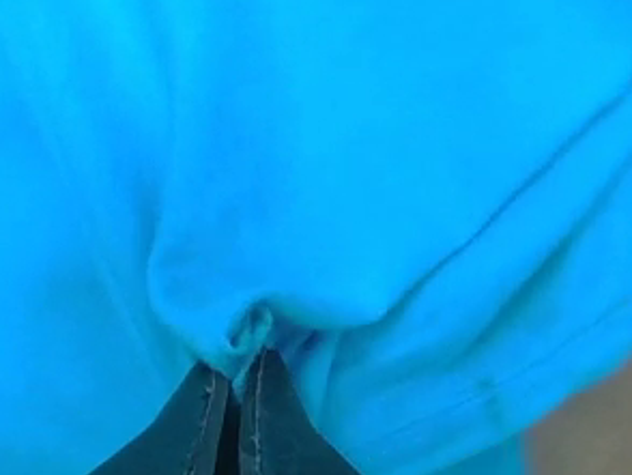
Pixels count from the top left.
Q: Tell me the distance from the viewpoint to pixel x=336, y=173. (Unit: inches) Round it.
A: 6 inches
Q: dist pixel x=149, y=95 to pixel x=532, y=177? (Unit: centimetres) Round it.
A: 7 centimetres
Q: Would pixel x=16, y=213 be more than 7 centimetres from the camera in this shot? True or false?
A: true
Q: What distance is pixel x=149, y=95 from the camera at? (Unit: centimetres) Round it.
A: 16 centimetres
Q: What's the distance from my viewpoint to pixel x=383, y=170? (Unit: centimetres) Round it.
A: 16 centimetres
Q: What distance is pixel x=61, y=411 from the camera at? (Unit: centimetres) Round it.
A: 17 centimetres
